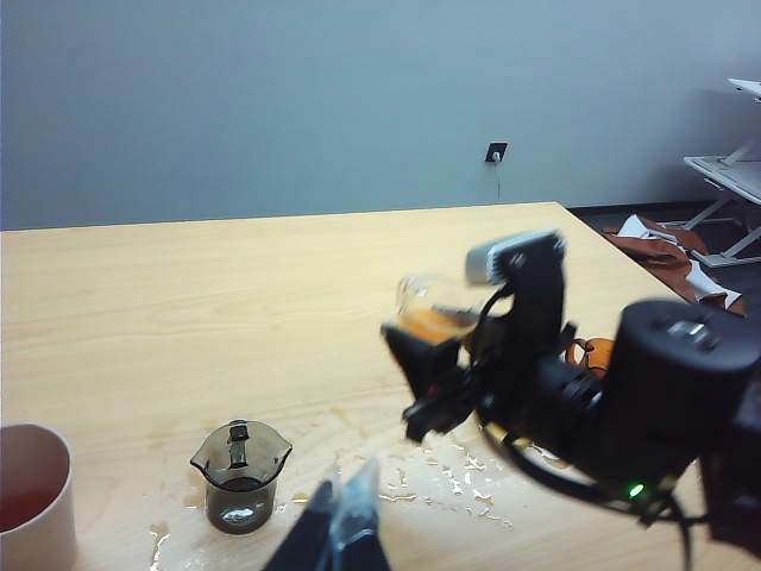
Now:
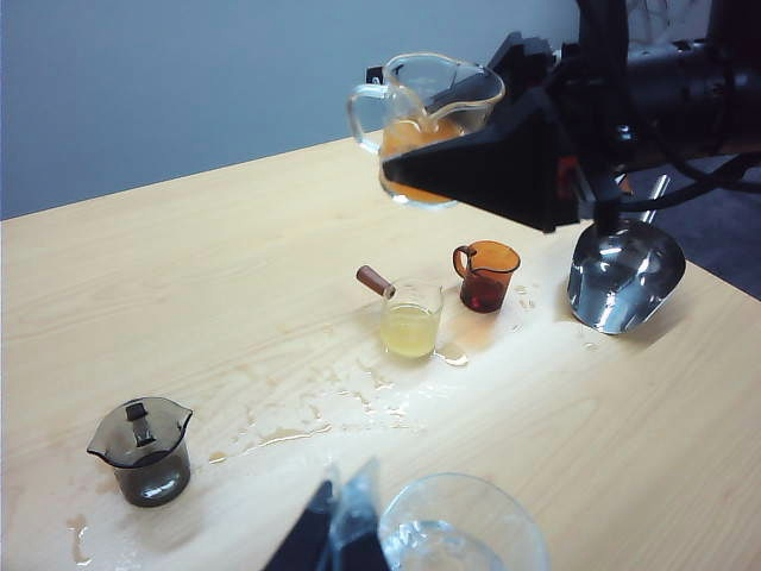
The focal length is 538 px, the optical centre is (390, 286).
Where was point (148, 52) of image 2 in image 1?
[297, 97]
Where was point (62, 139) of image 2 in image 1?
[205, 159]
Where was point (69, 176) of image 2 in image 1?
[203, 193]
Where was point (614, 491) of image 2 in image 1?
out of view
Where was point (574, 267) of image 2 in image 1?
hidden
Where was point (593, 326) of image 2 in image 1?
hidden
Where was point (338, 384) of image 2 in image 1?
[428, 453]
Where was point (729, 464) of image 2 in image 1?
out of view
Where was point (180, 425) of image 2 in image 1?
[277, 457]
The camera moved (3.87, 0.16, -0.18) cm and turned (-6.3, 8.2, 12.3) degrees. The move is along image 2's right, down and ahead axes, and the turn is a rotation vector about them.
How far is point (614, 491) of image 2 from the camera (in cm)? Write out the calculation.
In image 1: out of view, so can't triangulate
Estimated depth: about 45.0 cm
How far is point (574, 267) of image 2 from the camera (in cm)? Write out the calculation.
In image 1: hidden, so can't triangulate
Estimated depth: about 63.8 cm
